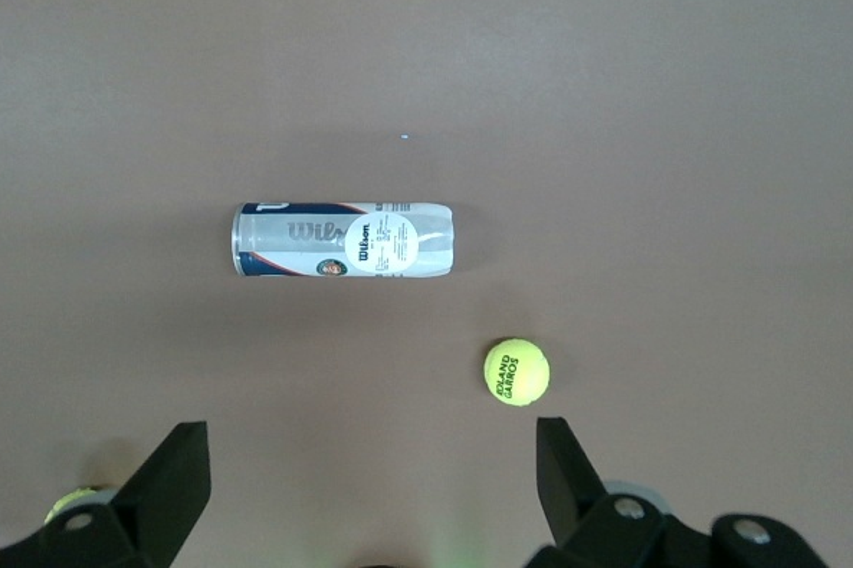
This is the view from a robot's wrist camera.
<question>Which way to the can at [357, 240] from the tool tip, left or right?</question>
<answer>left</answer>
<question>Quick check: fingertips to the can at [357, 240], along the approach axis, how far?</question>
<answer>369 mm</answer>
